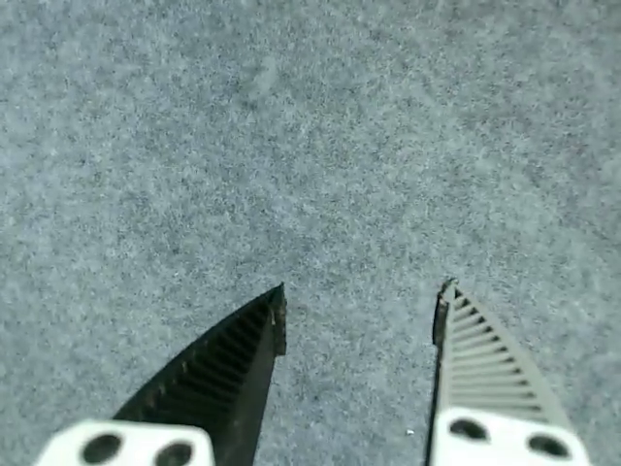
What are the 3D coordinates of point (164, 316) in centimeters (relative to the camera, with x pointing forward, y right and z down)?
(20.4, -6.8, 3.9)

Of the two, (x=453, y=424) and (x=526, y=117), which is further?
(x=526, y=117)

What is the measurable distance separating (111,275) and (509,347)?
0.574 feet

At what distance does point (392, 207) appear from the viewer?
193mm

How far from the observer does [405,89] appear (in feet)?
0.63

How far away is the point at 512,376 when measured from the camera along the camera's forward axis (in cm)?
8.8

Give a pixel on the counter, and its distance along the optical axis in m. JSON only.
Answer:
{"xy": [291, 146], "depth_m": 0.196}

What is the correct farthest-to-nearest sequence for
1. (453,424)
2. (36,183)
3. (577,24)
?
(36,183)
(577,24)
(453,424)

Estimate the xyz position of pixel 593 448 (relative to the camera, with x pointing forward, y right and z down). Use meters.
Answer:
(0.192, 0.125, 0.095)

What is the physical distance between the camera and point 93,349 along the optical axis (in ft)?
0.68

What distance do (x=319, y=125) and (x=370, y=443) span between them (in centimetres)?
14.5

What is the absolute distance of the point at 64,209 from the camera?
0.21 meters

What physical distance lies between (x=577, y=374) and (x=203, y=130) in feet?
0.65

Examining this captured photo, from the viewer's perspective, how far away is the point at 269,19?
0.637ft

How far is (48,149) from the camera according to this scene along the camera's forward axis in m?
0.20

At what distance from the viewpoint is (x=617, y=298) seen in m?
0.19

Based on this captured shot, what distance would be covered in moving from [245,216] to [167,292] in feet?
0.17
